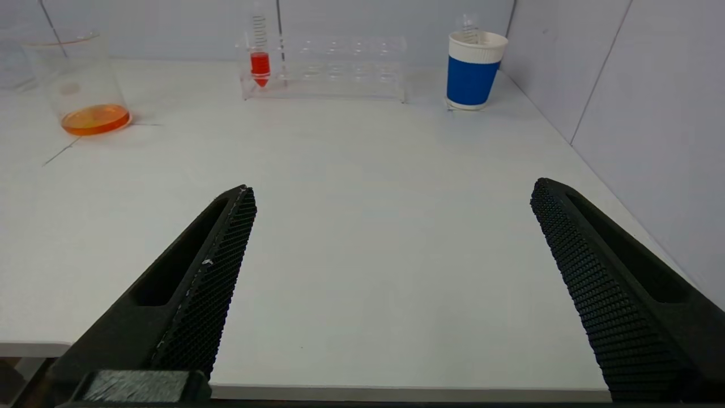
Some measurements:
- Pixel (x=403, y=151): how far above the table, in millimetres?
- Its height is 0 mm.
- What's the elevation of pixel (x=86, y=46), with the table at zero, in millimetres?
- It's 99 mm up.
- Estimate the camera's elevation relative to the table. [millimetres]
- It's 214 mm up.
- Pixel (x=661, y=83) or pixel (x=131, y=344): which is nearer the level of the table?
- Pixel (x=661, y=83) is lower.
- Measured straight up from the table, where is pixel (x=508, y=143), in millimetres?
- Its height is 0 mm.
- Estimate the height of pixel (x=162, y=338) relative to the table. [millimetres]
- It's 151 mm up.
